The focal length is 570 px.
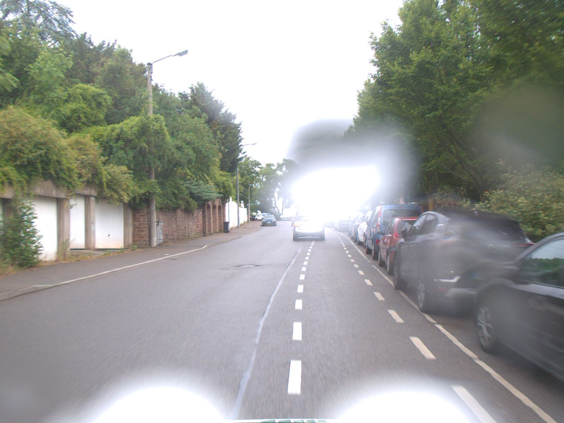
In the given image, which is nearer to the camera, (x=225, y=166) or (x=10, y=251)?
(x=10, y=251)

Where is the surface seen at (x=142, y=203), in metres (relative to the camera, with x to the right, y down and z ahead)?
(-6.60, -0.37, 26.92)

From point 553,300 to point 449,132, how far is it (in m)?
11.3

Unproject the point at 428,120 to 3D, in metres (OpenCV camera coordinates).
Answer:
(4.04, -2.38, 15.69)

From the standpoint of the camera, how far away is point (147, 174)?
30.1 metres

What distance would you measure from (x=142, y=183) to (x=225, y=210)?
24.2m

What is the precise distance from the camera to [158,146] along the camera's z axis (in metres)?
27.7

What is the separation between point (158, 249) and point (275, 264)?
10908mm

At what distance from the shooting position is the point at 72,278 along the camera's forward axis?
1361 centimetres

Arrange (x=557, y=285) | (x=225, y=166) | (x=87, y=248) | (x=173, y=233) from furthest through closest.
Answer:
1. (x=225, y=166)
2. (x=173, y=233)
3. (x=87, y=248)
4. (x=557, y=285)

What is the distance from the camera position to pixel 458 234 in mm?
8432

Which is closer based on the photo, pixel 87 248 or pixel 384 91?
pixel 384 91

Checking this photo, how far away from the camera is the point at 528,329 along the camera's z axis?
541 centimetres

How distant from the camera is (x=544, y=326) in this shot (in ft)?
16.8

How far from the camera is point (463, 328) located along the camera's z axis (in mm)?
7906

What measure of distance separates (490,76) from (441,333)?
8620 millimetres

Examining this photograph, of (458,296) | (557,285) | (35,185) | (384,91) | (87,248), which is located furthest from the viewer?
(87,248)

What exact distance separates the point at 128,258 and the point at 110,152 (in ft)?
27.0

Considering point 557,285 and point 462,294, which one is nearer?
point 557,285

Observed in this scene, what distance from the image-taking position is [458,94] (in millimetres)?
14303

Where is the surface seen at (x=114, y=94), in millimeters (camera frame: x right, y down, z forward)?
(-9161, -6111, 31045)

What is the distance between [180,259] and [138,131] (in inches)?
347

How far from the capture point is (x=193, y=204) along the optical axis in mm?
34922
